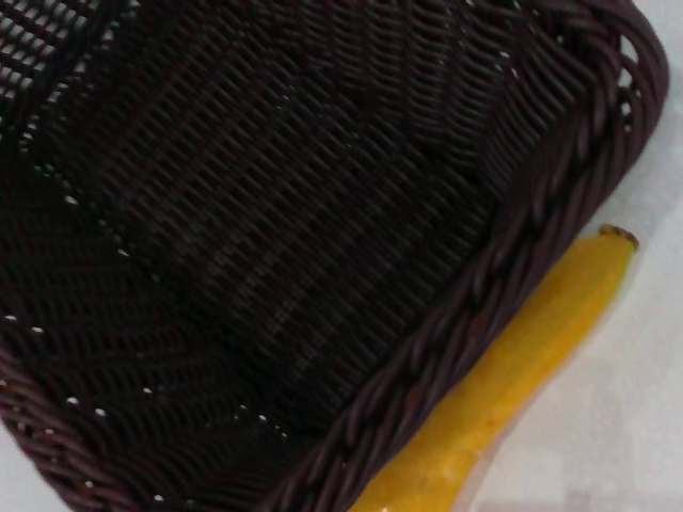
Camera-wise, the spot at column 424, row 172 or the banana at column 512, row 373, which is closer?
The banana at column 512, row 373 is closer.
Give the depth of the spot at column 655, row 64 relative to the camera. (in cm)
Maybe 15.9cm.
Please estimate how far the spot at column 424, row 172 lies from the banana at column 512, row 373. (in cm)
Somewhere around 9.0cm.
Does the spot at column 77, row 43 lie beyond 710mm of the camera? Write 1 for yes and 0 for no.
0
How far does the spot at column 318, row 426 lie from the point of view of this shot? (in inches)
Close to 9.9in.
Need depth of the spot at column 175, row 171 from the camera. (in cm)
Approximately 29.7cm.
